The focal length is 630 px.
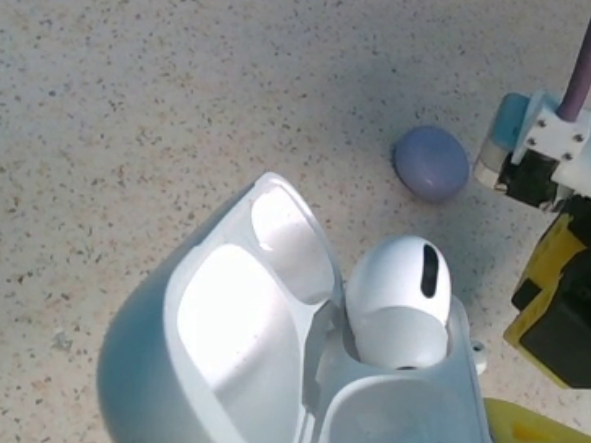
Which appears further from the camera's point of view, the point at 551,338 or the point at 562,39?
the point at 562,39

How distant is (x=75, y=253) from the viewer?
294 mm

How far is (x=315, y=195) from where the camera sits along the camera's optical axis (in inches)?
13.99

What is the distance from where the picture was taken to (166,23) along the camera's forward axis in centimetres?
37.0

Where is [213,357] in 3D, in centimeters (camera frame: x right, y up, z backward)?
(-0.8, -1.3, -6.2)

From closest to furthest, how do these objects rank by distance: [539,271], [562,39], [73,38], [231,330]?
[231,330] → [539,271] → [73,38] → [562,39]

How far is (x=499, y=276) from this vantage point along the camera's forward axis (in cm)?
38.0

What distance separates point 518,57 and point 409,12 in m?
0.102

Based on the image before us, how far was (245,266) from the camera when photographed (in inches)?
2.92

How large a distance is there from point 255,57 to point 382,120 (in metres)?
0.088

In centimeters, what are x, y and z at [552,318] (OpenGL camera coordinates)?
(10.8, -4.1, -25.5)

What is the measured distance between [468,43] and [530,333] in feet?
0.911

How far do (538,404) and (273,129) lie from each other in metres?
0.219

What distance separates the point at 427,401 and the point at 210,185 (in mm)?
272

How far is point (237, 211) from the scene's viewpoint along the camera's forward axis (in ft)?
0.263

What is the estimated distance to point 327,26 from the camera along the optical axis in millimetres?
419

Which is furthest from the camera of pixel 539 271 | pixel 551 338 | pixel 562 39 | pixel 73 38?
pixel 562 39

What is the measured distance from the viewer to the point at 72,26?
34.5cm

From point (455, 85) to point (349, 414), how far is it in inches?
16.00

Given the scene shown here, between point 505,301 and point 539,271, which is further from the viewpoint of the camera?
point 505,301

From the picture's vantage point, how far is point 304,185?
356mm

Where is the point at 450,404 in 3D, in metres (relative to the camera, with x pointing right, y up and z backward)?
(0.018, -0.021, -0.070)

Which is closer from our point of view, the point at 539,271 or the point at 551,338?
the point at 551,338
